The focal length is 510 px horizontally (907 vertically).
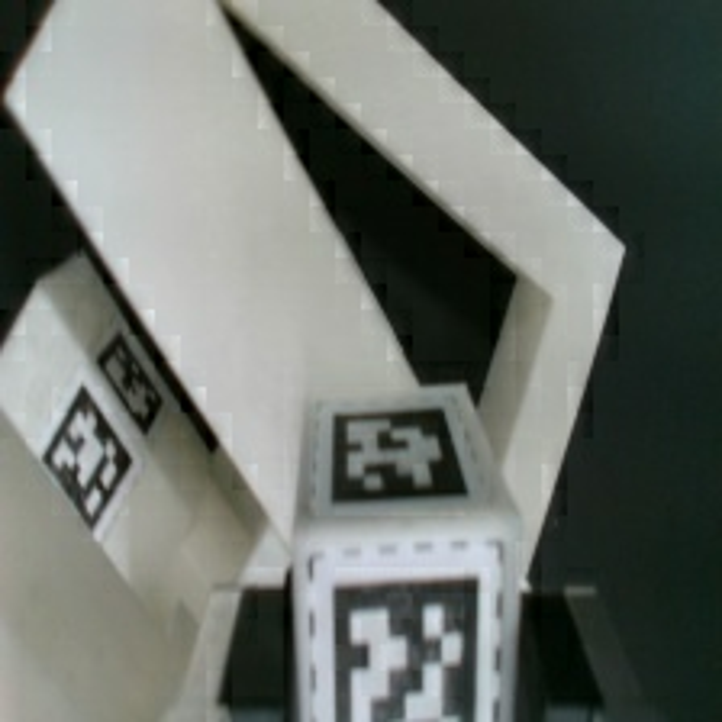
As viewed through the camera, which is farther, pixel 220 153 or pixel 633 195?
pixel 633 195

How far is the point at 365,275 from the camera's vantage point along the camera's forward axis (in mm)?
196

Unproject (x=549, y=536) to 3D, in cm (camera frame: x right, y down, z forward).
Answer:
(8.0, 4.4, 22.1)

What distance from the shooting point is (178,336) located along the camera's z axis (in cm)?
9.5

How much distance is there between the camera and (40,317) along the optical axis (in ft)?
0.518

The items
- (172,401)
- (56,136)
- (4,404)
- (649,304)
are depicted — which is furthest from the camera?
(649,304)

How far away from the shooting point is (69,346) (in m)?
0.161

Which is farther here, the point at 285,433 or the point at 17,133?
the point at 17,133

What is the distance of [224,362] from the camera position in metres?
0.098

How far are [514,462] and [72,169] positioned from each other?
0.145 metres

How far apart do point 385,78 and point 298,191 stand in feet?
0.239

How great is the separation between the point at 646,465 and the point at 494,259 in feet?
0.292

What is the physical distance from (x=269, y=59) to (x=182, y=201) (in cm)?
9.9

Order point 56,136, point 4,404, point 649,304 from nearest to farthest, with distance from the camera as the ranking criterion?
point 56,136 → point 4,404 → point 649,304

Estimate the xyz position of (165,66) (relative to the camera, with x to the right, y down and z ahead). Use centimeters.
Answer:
(-3.5, -2.8, 8.8)

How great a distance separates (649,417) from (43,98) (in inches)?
8.89

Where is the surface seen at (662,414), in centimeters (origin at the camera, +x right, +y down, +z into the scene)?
(12.8, 1.4, 22.2)

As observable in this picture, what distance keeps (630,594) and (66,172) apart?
23.6 cm

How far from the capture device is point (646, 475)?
224 mm

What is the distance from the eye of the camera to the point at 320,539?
0.222 ft

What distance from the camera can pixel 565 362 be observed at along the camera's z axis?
180mm

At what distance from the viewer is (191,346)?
0.096m

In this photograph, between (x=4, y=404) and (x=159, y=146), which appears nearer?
(x=159, y=146)
